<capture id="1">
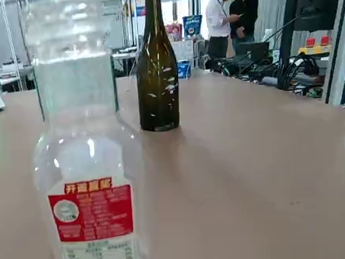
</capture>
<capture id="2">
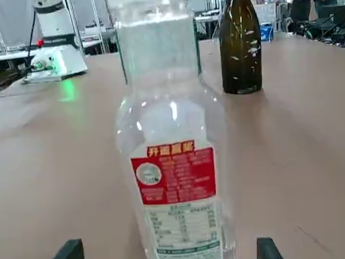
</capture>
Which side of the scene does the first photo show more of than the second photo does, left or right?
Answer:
Right
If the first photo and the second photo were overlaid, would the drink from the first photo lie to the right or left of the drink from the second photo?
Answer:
Left
